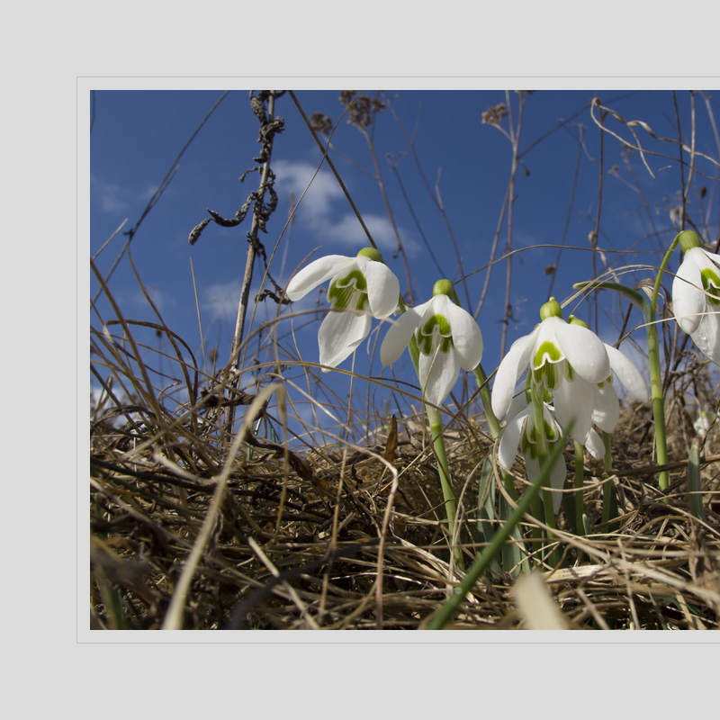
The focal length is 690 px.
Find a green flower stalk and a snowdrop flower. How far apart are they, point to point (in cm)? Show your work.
Green flower stalk: pixel (437, 364), depth ≈ 15.9 cm
Snowdrop flower: pixel (555, 368), depth ≈ 14.3 cm
Difference in the image plane ≈ 2.5 cm
Depth difference = 15.9 - 14.3 = 1.6 cm
Straight-line distance = √(difference in the image plane² + depth difference²) = √(2.5² + 1.6²) = 3.0 cm
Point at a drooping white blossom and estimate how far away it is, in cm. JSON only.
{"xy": [712, 297], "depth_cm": 15.7}
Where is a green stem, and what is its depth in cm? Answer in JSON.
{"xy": [650, 352], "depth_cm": 16.7}
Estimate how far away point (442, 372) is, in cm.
15.9
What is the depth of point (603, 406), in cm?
14.8
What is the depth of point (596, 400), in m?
0.148
